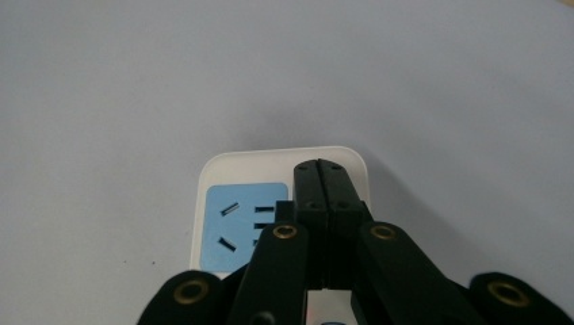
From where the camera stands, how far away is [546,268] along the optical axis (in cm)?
11.5

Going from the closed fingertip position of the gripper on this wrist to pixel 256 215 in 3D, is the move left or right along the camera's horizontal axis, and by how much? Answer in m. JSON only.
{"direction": "left", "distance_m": 0.020}

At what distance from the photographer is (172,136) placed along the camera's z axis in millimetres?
170

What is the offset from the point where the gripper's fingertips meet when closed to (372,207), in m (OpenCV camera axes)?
(0.031, 0.014, 0.023)

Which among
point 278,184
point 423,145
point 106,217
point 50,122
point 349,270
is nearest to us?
point 349,270

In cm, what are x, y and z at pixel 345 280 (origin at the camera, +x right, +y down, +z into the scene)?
(1.4, 2.8, 6.9)

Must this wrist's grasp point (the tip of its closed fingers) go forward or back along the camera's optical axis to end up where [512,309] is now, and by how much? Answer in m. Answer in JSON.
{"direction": "back", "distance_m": 0.063}

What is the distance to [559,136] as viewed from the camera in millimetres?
128

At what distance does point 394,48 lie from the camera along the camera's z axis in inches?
6.30

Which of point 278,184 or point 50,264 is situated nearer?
point 278,184

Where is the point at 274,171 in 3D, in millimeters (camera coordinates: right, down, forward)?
(-5, 4, 120)

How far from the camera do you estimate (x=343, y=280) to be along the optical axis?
0.225 feet

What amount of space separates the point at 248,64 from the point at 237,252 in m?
0.11

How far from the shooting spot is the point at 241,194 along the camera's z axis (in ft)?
0.39

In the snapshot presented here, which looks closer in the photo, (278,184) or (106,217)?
(278,184)

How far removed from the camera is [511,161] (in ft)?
0.42

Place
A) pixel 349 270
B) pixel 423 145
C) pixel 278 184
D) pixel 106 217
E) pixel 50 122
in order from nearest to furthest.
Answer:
1. pixel 349 270
2. pixel 278 184
3. pixel 423 145
4. pixel 106 217
5. pixel 50 122

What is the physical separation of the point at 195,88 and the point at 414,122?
12.5cm

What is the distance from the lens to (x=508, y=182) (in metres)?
0.13

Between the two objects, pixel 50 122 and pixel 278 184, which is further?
pixel 50 122

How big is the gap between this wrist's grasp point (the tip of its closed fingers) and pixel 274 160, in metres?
0.02

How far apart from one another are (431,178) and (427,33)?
82mm

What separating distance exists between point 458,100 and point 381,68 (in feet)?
0.14

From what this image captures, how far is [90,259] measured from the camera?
6.08 inches

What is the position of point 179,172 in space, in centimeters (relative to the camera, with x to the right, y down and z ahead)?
(-5.9, 0.6, 16.1)

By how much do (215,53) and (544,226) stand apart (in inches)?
7.42

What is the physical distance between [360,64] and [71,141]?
0.600 ft
